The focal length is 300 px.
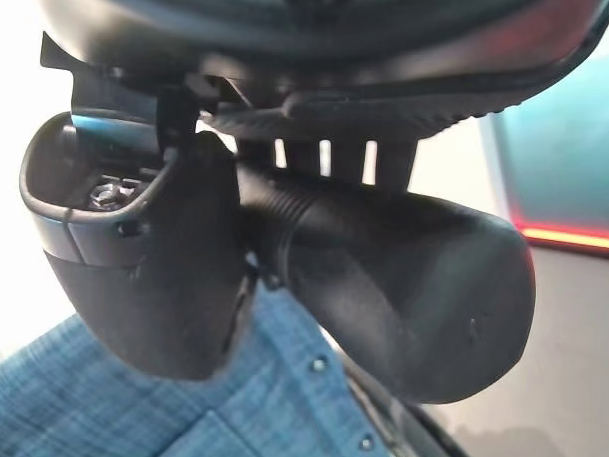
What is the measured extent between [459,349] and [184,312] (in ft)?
0.210

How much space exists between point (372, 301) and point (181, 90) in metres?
0.059

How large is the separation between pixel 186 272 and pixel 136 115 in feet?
0.116

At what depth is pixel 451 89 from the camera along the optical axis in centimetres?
5.4

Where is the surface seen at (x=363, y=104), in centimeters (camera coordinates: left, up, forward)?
(-1.1, 2.3, 5.7)

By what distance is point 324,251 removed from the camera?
7.0 centimetres

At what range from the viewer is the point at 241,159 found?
0.105 m

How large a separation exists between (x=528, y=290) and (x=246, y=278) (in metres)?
0.073

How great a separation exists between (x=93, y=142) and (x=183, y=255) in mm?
30

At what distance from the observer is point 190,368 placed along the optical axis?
83 mm

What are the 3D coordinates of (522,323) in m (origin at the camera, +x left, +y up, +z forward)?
(-0.048, -0.021, 0.064)

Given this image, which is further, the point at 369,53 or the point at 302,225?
the point at 302,225

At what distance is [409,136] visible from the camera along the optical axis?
0.073m

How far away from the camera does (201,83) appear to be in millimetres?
63

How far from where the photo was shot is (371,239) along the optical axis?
65mm

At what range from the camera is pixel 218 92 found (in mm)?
66

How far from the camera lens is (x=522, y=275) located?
0.207 feet

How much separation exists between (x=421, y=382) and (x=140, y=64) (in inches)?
3.16

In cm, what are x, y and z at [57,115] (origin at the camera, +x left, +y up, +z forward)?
(5.3, 2.4, 6.6)
